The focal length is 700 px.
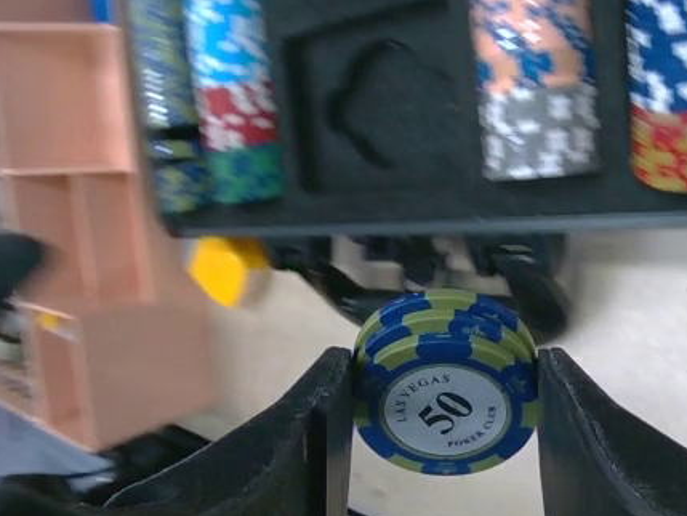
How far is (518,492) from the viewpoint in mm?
321

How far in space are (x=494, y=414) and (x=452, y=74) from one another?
162mm

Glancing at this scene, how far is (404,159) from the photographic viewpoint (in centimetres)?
29.3

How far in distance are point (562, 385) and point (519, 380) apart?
0.77 inches

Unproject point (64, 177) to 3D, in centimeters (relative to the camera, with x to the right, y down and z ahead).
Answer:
(-16.8, -4.9, 46.2)

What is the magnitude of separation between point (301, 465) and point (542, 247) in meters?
0.168

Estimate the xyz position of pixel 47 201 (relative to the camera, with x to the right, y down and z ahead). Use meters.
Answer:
(-0.178, -0.034, 0.458)

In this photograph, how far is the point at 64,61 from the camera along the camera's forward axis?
0.461 m

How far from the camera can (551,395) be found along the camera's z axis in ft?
0.376

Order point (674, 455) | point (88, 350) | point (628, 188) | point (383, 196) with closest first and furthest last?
point (674, 455), point (628, 188), point (383, 196), point (88, 350)

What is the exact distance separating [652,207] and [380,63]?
0.138 meters

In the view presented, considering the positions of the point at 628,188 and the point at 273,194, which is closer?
the point at 628,188

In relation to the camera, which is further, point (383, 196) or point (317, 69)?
point (317, 69)

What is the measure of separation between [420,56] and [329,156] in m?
0.066

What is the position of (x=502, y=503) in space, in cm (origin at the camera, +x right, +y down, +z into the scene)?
(7.8, 12.1, 32.9)

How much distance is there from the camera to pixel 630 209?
208 millimetres

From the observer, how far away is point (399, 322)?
0.135 metres

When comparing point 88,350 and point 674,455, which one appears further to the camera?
point 88,350

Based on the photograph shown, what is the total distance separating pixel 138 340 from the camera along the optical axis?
0.443m

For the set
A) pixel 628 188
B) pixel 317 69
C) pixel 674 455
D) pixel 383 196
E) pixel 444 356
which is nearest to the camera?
pixel 674 455

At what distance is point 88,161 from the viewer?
0.476m

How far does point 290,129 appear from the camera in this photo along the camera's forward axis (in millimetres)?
315

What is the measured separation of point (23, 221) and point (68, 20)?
12.5 centimetres
